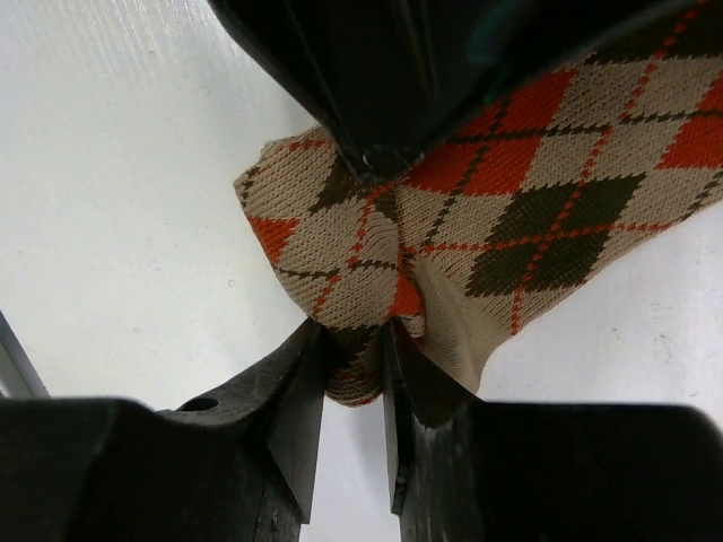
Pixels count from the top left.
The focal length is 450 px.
- What's the distance from my viewpoint to the surface at (523, 148)? (Unit: inches) Answer in a sentence.
- The depth is 5.1 inches.
- I'd like the distance from the camera to the surface at (672, 54). (Unit: inches) Tell me briefly.
- Around 4.6 inches.
- depth from camera for the surface at (86, 160)
(Unit: inches) Answer in a sentence.
- It's roughly 5.9 inches from the lens.
- Looking at this photo, what's the depth of the surface at (497, 296)? (Unit: inches) Answer in a sentence.
- It's 5.7 inches away.
- How far does the surface at (139, 107) lie from the point of view of this shot? (Unit: inches) Tell me briefly.
- About 5.6 inches from the camera.
- Would you say the surface at (95, 293) lies more than 9 inches from where the camera is? (yes/no)
- No
- What's the z-distance of the surface at (697, 247) from the camera? (Unit: inches) Tell me briefly.
- 5.8 inches.
